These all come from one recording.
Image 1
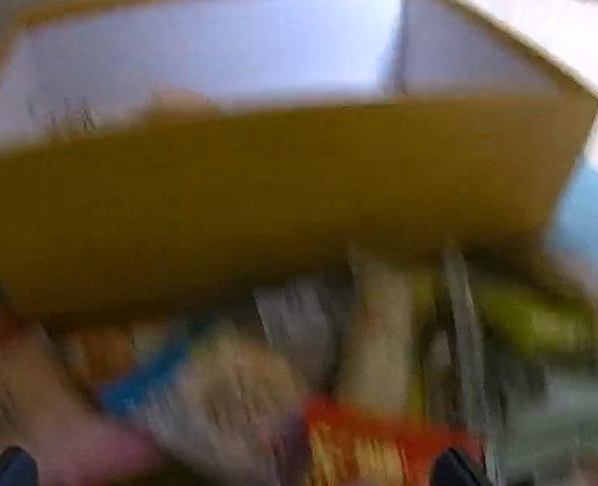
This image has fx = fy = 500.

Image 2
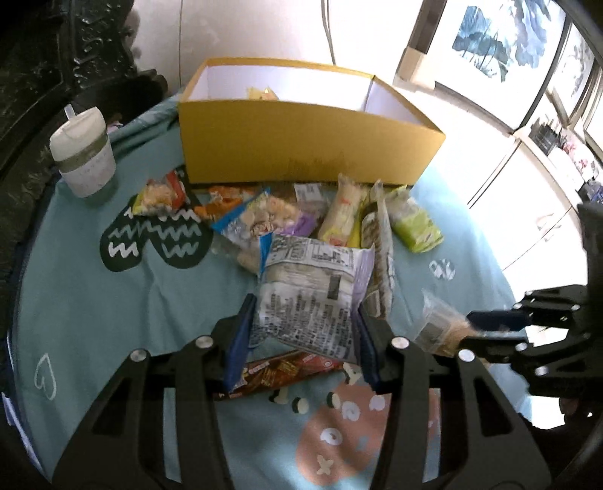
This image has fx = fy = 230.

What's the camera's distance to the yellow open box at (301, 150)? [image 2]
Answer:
That's 9.4 inches.
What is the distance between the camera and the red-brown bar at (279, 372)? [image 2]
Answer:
About 6.1 inches from the camera.
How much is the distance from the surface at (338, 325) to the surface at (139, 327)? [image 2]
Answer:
Roughly 7.1 inches in a straight line.
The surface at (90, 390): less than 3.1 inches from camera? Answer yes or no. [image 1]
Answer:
no
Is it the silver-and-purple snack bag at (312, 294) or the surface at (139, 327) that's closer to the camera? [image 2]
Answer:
The silver-and-purple snack bag at (312, 294) is nearer.
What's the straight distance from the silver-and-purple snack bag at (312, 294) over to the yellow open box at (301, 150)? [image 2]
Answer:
I'd say 7.3 inches.
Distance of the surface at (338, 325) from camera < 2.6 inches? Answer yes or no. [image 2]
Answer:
no
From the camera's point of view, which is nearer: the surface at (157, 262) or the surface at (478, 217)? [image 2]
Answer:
That's the surface at (157, 262).
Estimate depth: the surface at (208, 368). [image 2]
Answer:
2.5 inches, roughly.
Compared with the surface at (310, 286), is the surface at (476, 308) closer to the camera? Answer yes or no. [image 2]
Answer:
no
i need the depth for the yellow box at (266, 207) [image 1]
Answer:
I'd estimate 8.8 inches.
